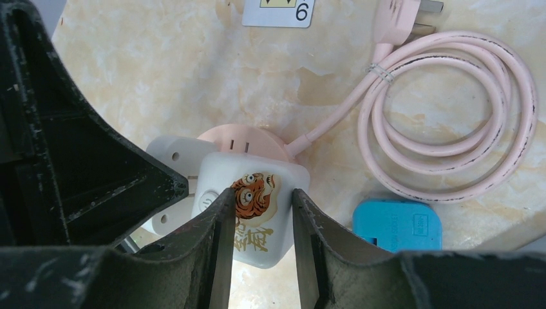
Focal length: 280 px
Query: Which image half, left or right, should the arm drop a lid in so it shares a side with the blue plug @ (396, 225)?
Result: Right
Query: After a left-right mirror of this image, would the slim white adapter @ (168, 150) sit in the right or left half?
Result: Right
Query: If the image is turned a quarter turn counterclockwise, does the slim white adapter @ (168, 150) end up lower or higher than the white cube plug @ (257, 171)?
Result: Lower
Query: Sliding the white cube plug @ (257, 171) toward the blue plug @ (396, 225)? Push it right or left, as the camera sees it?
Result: Right
